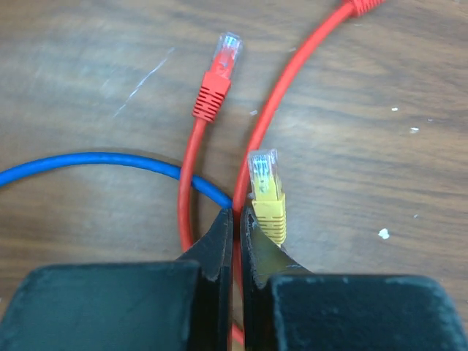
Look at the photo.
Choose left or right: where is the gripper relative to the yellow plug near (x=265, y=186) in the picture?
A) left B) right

A

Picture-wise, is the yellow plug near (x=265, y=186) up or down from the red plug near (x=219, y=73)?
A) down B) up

A

